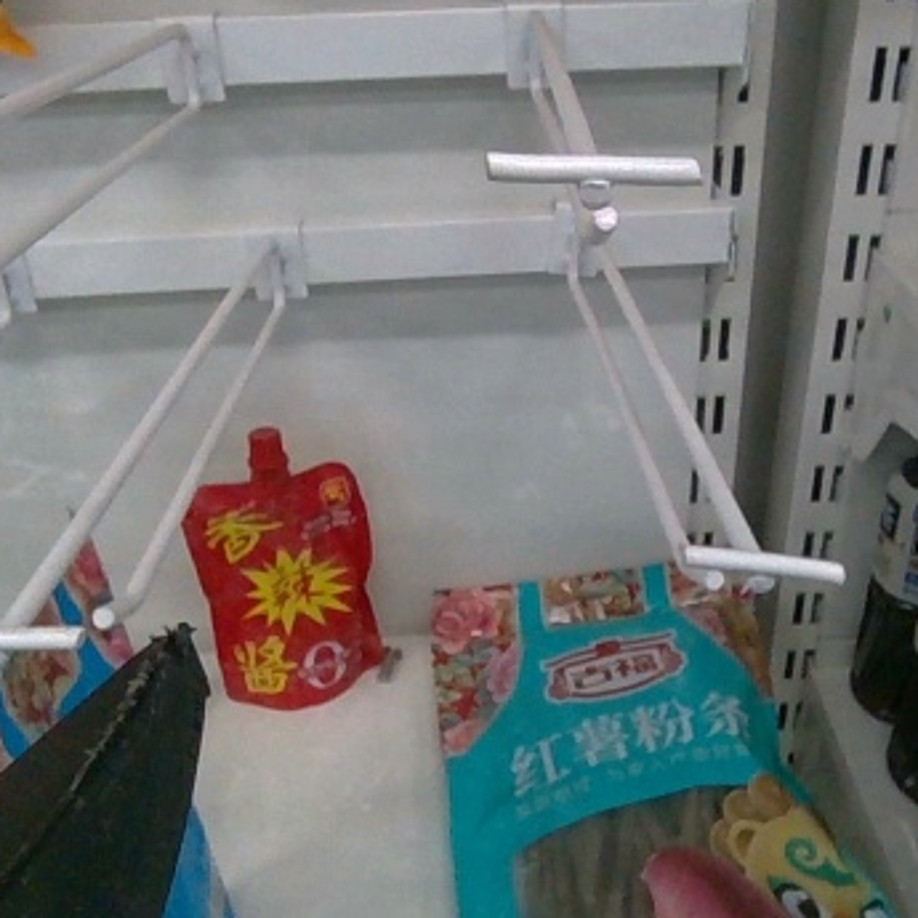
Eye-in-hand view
For the fingertips to be even with the teal noodle packet at x=661, y=898, the arm must advance 21.5 cm.
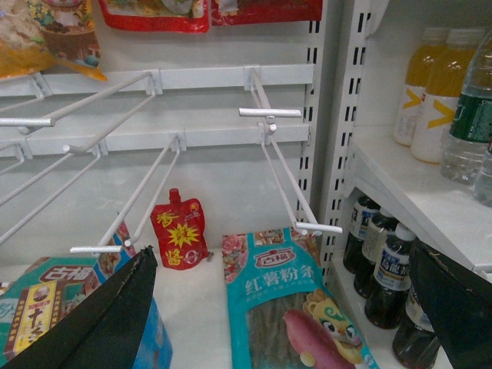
For the fingertips to be even with the teal noodle packet at x=289, y=324, the arm must advance 21.4 cm.
